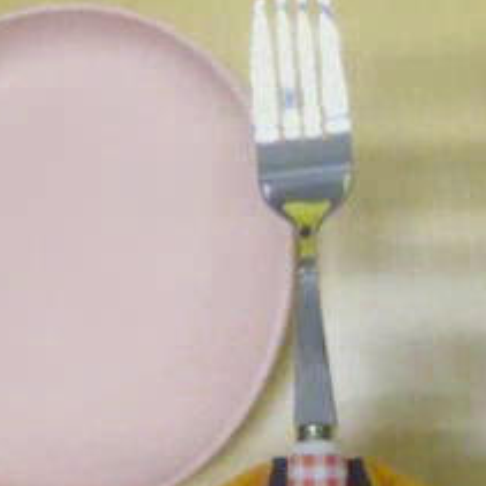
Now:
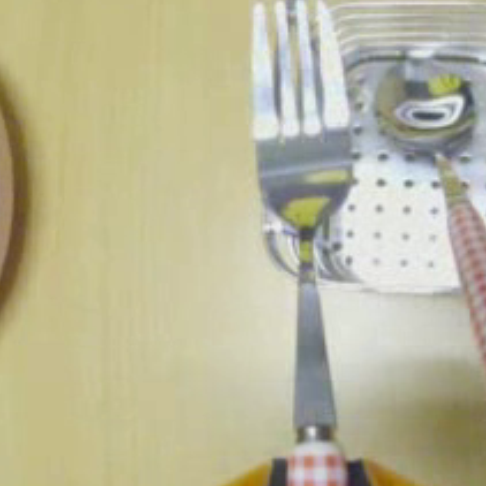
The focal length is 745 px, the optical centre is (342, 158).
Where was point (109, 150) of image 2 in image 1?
[408, 161]
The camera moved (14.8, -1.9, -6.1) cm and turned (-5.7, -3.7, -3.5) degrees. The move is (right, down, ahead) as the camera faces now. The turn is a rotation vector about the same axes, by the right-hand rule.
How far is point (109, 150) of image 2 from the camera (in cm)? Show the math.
In image 1: (408, 161)
Lens distortion: too large to triangulate
Estimated depth ≈ 32.8 cm
